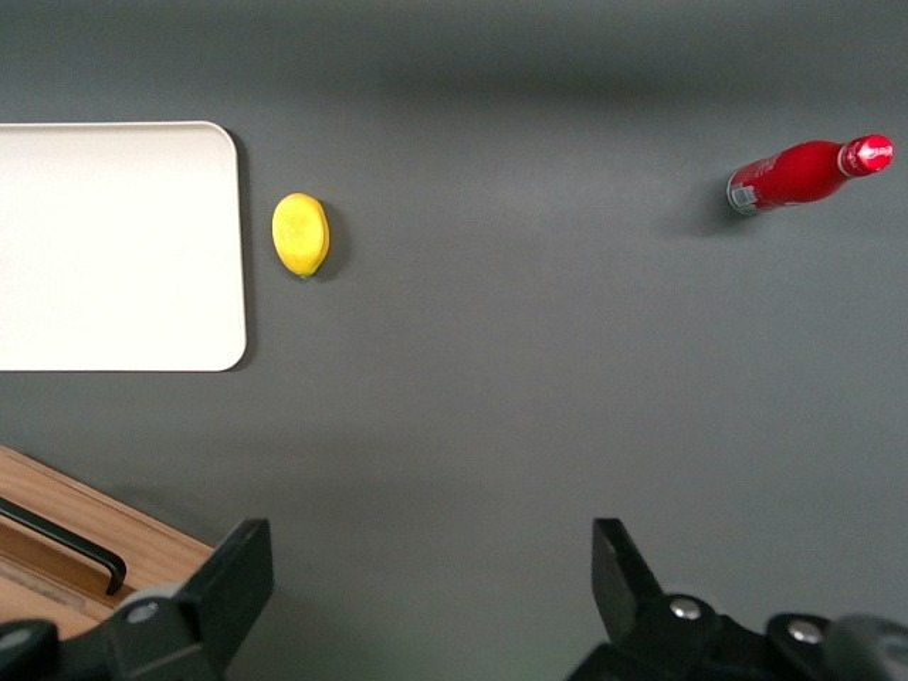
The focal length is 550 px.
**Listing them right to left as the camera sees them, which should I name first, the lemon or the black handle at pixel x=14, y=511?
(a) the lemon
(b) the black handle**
a

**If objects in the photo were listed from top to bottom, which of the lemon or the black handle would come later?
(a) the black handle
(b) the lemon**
a

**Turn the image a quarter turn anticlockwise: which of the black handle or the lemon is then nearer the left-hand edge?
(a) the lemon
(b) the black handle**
a

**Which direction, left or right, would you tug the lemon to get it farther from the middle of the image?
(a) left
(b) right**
a

